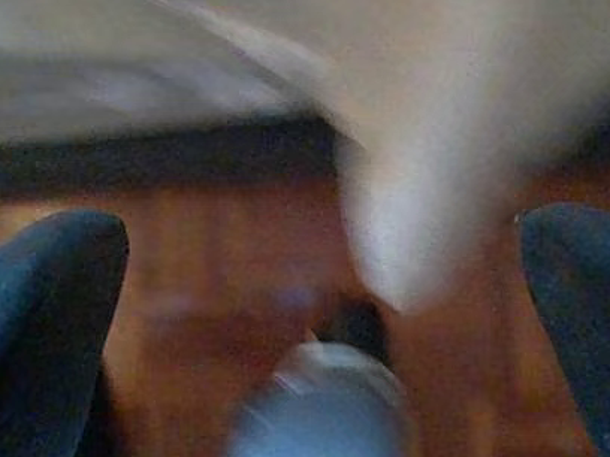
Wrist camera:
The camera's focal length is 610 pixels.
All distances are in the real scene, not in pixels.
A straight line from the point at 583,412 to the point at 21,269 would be 7.9 cm long.
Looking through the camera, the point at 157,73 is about 28.3 cm away.
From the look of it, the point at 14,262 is 7.3 cm from the camera.
